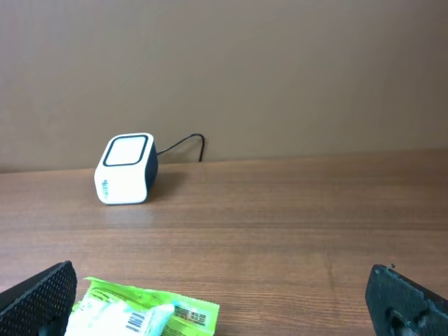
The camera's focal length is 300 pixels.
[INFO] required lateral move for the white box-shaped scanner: Left
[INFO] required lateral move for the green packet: Left
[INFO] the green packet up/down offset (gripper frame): 163 millimetres down
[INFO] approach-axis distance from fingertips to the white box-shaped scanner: 385 millimetres
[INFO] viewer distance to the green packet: 265 millimetres
